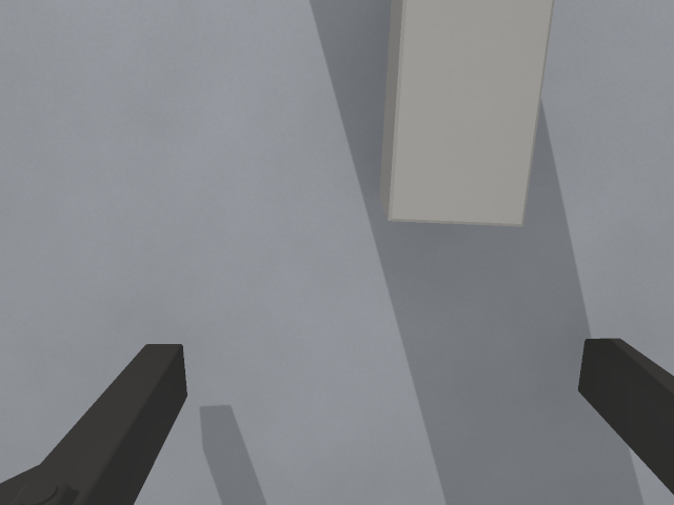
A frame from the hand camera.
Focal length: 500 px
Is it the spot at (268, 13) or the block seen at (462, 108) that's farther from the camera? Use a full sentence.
In terms of distance to the camera, between the spot at (268, 13) and the block seen at (462, 108) the larger belongs to the spot at (268, 13).

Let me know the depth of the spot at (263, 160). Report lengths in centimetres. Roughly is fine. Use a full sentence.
The camera sees the spot at (263, 160) at a depth of 13 cm.

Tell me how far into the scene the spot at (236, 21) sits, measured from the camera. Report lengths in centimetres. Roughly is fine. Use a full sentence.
The spot at (236, 21) lies at roughly 12 cm from the camera.

